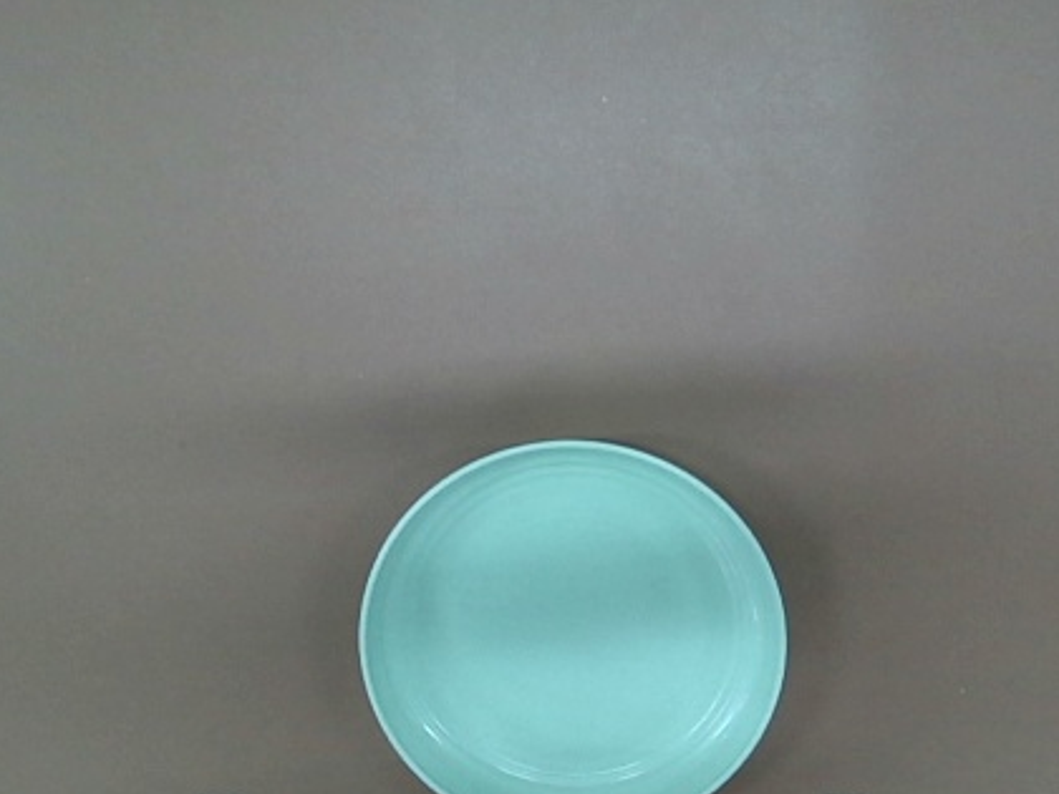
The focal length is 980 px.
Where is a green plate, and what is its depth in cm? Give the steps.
Position in the image: (576, 621)
Opposite edges: (361, 640), (785, 640)
Apparent span = 785 − 361 = 424 px
Physical span ≈ 19.7 cm
Depth = focal length × physical span / apparent span = 980 × 19.7 / 424 = 45.5 cm
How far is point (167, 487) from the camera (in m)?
0.467
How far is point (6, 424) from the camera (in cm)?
46.1
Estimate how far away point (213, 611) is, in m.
0.479
